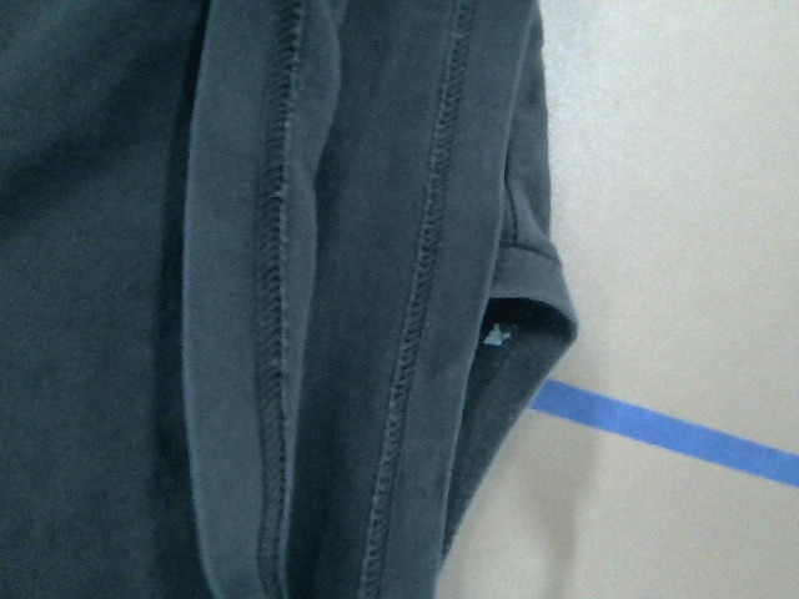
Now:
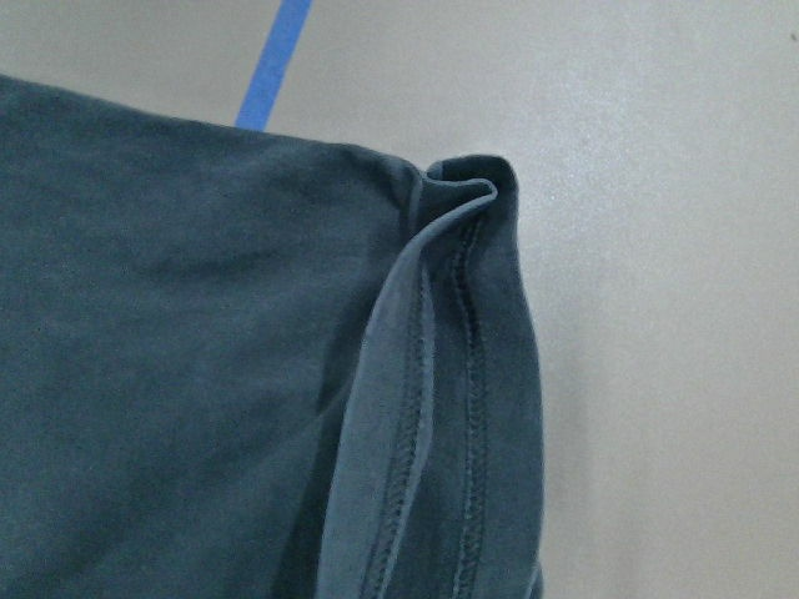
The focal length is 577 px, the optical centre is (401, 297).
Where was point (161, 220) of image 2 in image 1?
out of view
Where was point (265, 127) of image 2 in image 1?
out of view
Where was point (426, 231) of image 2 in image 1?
out of view
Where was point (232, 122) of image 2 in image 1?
out of view
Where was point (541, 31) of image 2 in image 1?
out of view
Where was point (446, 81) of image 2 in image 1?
out of view
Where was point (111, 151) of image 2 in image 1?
out of view
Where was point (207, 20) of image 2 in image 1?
out of view
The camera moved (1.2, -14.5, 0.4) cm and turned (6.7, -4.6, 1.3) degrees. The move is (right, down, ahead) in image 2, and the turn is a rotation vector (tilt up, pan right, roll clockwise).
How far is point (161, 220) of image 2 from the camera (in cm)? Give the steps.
Match in image 1: out of view, so can't triangulate
Estimated depth ≈ 17.6 cm
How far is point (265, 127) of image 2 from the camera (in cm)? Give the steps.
Match in image 1: out of view, so can't triangulate
Estimated depth ≈ 19.2 cm
